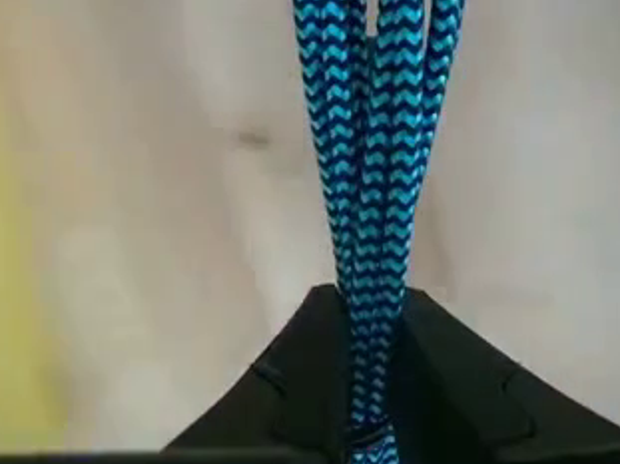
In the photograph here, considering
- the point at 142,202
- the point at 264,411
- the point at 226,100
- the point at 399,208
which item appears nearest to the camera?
the point at 264,411

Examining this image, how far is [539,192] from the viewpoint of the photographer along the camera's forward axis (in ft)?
0.594

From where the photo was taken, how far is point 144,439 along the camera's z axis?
10.19 inches

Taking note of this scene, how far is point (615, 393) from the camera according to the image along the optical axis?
0.205 m

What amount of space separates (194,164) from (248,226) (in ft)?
0.084

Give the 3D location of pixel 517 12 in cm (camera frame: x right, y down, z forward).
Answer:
(5.2, -5.5, 16.1)

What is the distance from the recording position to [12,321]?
0.250m

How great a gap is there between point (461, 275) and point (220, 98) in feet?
0.294

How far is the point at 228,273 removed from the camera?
0.708 ft

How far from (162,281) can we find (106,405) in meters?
0.066

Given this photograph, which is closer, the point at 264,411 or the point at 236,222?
the point at 264,411

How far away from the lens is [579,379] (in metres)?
0.206

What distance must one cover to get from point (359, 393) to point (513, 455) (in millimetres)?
38

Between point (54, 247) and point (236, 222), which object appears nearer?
point (236, 222)

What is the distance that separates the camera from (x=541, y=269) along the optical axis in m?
0.192

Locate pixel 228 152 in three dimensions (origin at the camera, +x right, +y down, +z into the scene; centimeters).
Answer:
(-2.5, -2.4, 19.5)

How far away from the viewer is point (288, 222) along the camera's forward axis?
7.95 inches

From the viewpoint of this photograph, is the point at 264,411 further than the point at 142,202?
No

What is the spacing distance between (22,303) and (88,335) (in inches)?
1.10

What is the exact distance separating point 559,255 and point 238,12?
0.115 metres

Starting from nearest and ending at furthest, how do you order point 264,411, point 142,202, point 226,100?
point 264,411
point 226,100
point 142,202

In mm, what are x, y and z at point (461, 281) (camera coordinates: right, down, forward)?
(46, 15, 199)

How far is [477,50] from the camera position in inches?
6.60
